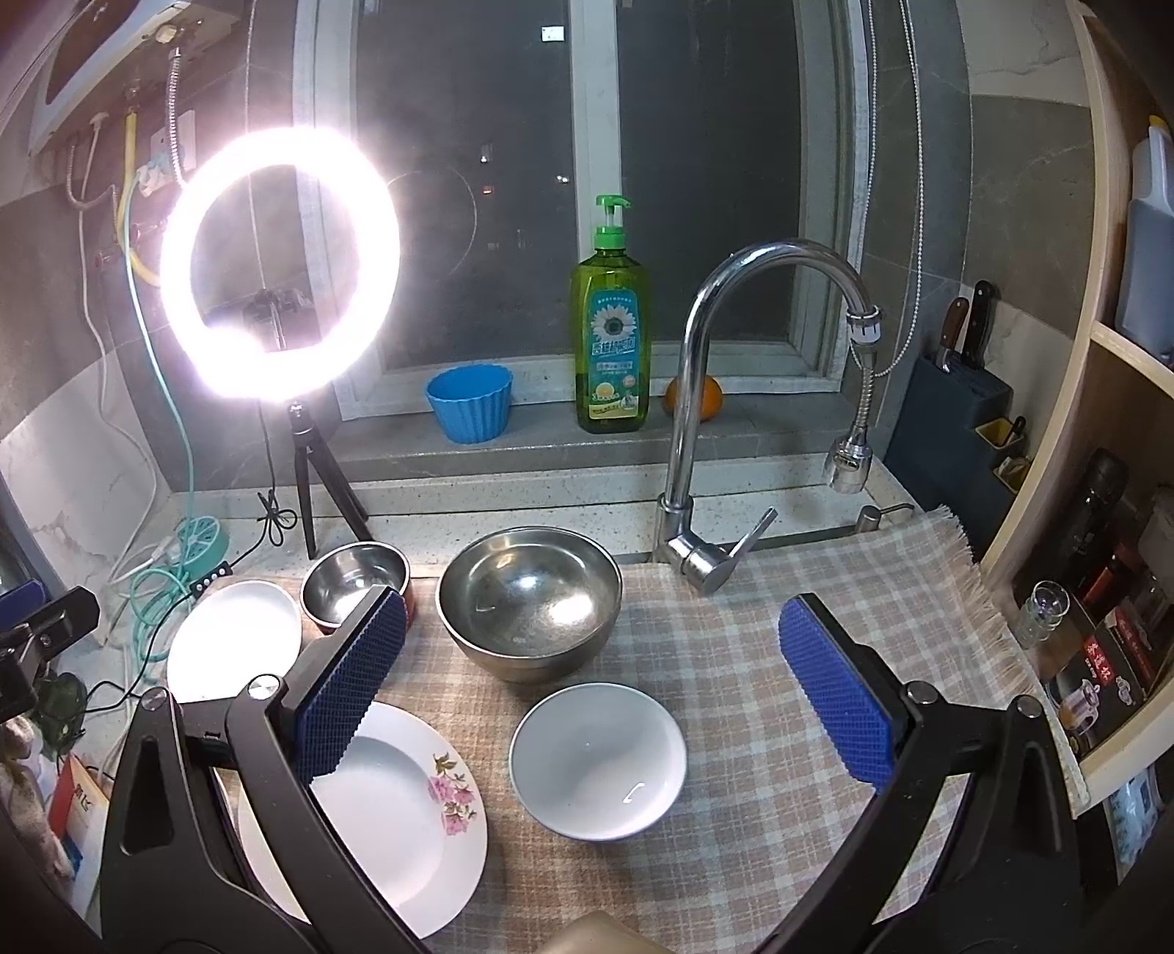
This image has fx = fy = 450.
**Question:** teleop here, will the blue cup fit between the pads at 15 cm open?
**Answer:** yes

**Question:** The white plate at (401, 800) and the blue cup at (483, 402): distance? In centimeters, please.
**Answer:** about 41.9 cm

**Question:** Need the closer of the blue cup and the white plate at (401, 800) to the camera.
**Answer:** the white plate

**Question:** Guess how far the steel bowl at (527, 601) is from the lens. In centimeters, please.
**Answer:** about 37.5 cm

